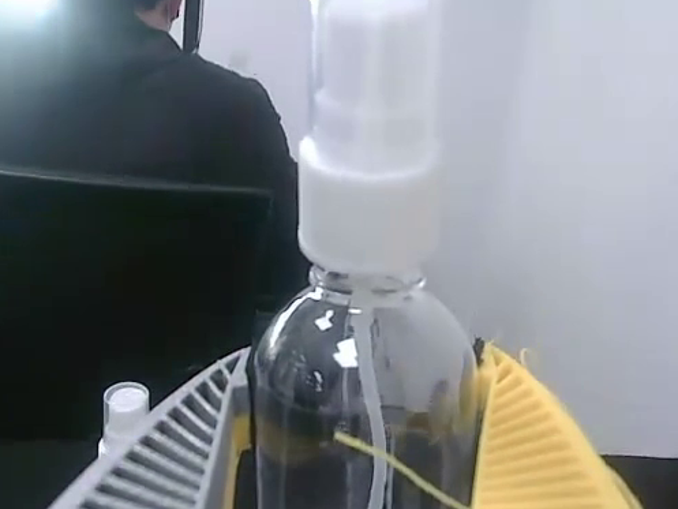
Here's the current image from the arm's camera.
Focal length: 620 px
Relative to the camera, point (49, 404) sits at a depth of 63.1cm.
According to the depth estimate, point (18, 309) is 59.5cm from the camera.
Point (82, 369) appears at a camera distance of 62.5cm.
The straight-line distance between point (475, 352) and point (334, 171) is 4.8cm.
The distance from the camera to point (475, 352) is 12.1cm.
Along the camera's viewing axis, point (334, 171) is 10.0cm out.
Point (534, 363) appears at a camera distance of 120.9cm.
